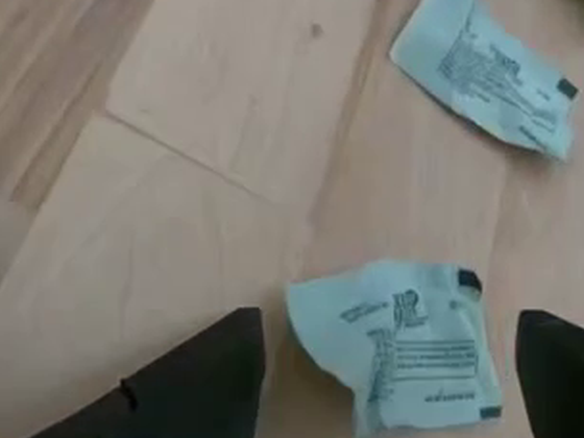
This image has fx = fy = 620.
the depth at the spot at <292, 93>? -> 5.0 in
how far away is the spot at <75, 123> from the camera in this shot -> 4.1 in
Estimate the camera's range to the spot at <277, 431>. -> 4.3 in
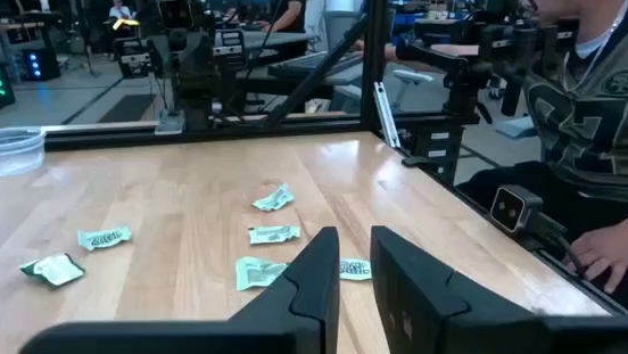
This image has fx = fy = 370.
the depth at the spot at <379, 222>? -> 18.2 in
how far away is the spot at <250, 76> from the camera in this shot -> 43.5 in
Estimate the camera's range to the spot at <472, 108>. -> 34.0 in
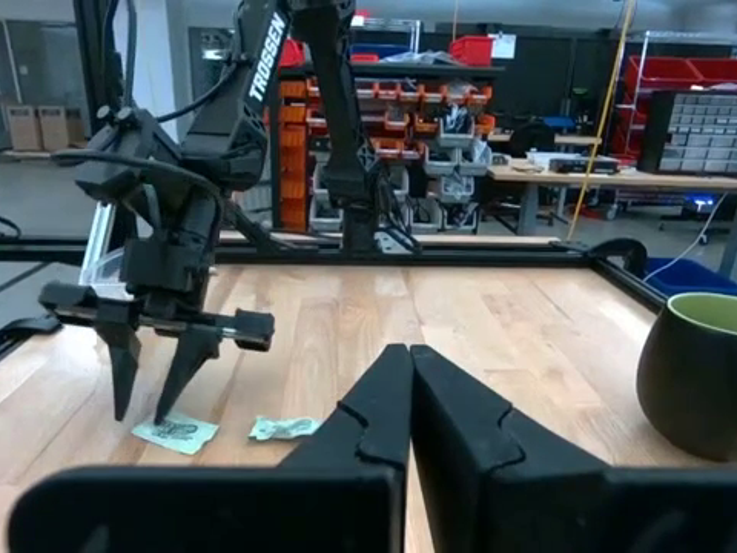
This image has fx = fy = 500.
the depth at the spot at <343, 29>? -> 23.1 in
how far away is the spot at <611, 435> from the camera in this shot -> 15.7 in
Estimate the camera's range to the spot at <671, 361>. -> 14.5 in
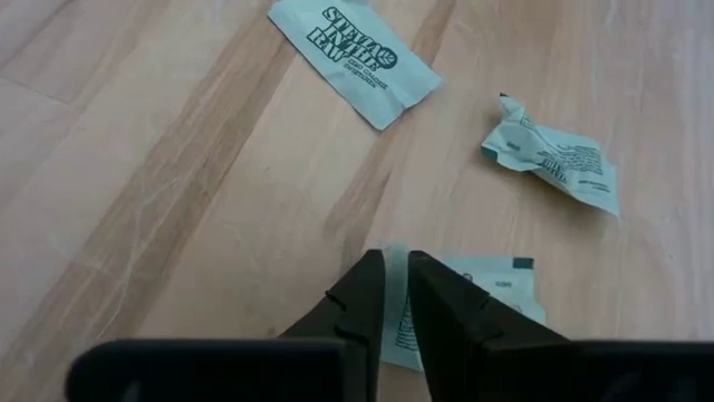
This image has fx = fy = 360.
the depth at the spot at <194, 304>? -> 3.7 in
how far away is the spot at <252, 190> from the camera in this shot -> 4.1 in
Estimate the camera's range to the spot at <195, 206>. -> 3.9 in
